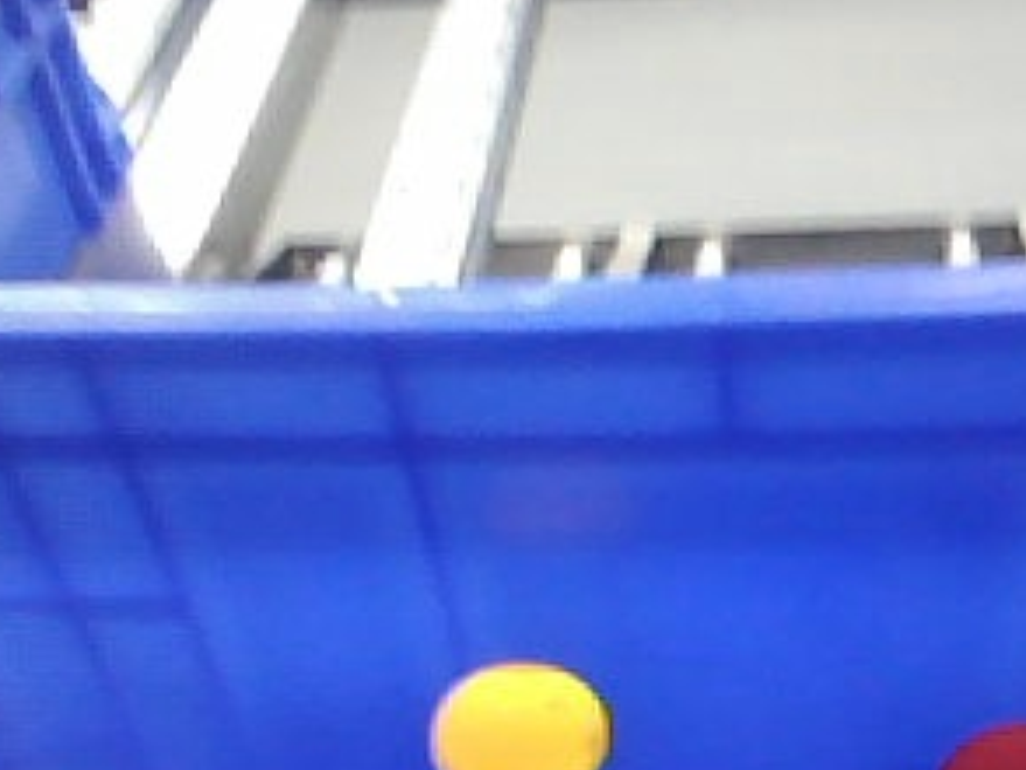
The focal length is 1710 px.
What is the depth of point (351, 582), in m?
0.379
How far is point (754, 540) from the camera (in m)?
0.359
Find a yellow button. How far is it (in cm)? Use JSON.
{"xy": [523, 729], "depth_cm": 35.6}
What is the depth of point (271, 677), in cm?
40.4
